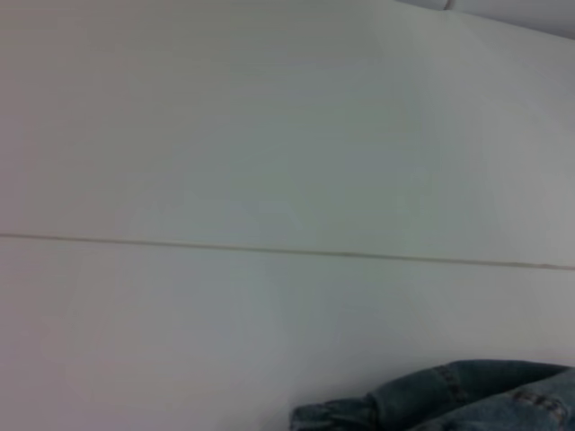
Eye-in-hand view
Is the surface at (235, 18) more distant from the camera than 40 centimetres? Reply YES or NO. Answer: YES.
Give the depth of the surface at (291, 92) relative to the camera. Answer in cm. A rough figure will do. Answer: Close to 51 centimetres.
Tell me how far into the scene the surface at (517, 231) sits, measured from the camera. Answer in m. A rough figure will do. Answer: I'd say 0.45 metres.
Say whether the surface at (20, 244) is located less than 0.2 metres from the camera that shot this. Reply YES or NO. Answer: NO.
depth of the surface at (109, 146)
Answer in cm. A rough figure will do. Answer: The surface at (109, 146) sits about 37 centimetres away.
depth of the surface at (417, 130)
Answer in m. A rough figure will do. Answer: Depth: 0.53 metres.
